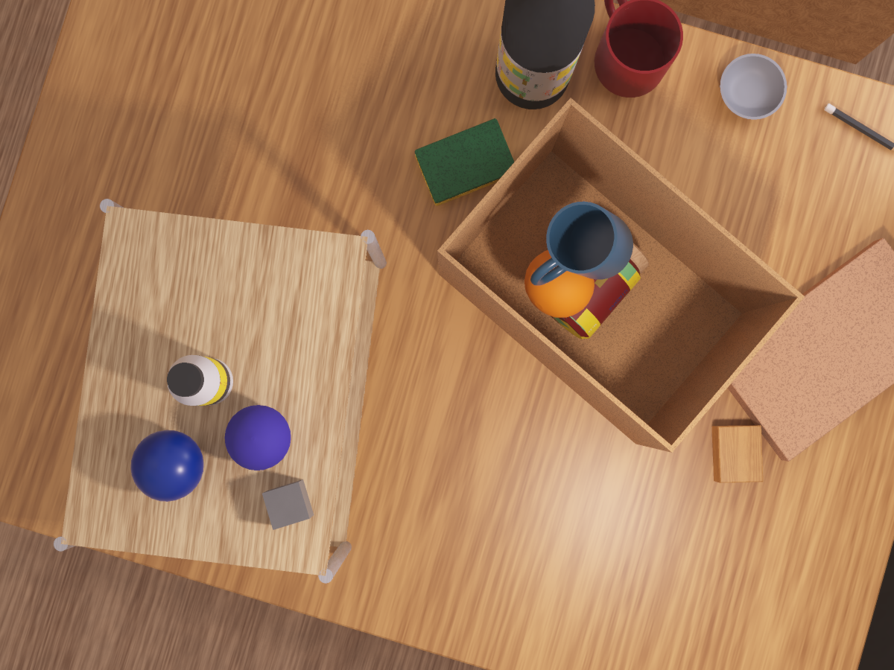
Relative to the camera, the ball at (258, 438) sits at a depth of 1.08 metres.
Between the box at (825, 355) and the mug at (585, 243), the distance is 0.33 metres.
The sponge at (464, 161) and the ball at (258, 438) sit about 0.44 metres from each other.
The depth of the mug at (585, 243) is 1.22 metres.
